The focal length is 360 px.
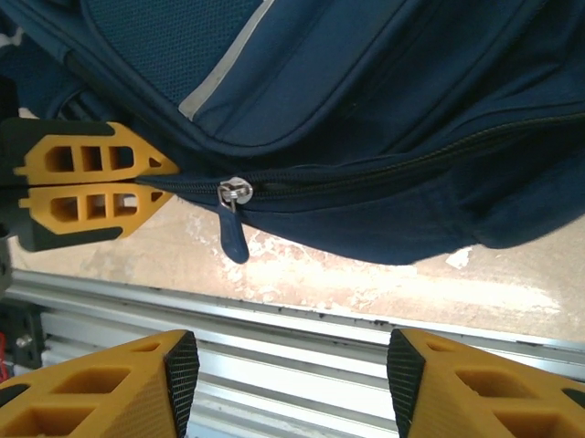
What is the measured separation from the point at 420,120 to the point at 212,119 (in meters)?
0.091

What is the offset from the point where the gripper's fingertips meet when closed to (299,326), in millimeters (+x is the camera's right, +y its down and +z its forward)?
(6, 43, 159)

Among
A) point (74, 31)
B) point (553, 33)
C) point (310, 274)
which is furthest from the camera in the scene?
point (310, 274)

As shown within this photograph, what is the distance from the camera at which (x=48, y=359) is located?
36.7 cm

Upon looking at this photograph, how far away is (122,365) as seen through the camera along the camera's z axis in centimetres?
7.1

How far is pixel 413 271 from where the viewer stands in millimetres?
214

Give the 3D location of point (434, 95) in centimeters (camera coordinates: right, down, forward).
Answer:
(6.0, -5.0, 14.8)

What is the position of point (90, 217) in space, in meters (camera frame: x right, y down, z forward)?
(-0.087, 0.000, 0.156)

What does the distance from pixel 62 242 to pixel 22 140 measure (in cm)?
4.3

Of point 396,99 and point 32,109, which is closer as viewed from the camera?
point 396,99

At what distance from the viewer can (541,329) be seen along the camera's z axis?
19.3 centimetres

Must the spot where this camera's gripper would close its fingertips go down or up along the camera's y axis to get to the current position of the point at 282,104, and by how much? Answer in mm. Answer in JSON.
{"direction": "up", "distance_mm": 82}

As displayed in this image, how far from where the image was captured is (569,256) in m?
0.183

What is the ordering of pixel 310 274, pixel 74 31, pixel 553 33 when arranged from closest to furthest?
pixel 553 33
pixel 74 31
pixel 310 274

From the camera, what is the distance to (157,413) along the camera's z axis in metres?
0.070

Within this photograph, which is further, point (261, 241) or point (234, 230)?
point (261, 241)

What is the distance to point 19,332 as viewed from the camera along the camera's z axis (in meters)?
0.367

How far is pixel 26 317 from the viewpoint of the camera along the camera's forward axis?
35.7 centimetres

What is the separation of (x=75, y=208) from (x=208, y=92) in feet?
0.257

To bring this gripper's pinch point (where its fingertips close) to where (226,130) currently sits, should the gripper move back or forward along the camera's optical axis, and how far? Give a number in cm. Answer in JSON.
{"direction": "forward", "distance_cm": 6.8}

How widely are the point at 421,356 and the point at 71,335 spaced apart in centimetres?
37.7

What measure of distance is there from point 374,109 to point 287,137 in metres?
0.040

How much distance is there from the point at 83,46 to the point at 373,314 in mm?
220

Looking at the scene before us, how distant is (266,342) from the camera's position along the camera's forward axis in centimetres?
26.3

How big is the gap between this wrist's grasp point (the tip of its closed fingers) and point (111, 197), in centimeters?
11.1

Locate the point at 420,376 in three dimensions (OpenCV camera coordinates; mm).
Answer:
(27, 33, 73)

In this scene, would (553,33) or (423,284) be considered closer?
(553,33)
